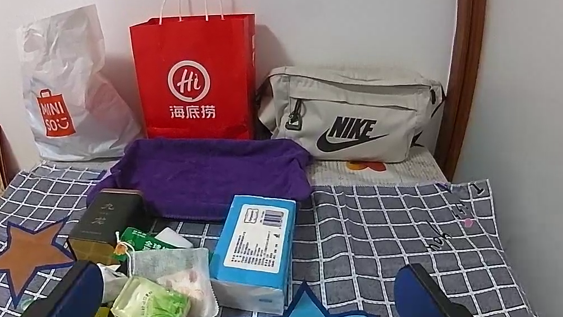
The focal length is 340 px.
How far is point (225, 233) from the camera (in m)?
0.434
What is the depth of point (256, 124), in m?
0.751
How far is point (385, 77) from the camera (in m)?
0.658
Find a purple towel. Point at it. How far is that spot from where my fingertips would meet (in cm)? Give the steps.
Where the fingertips would meet: pixel (252, 260), depth ~ 12.9 cm
Purple towel: pixel (191, 179), depth ~ 63.6 cm
Forward = object depth - fingertip depth = 63.6 - 12.9 = 50.7 cm
Right of the fingertips ~ -11.0 cm
Down from the fingertips ~ -1.0 cm
Total distance = sqrt(forward**2 + right**2 + down**2) = sqrt(50.7**2 + (-11.0)**2 + (-1.0)**2) = 51.9 cm
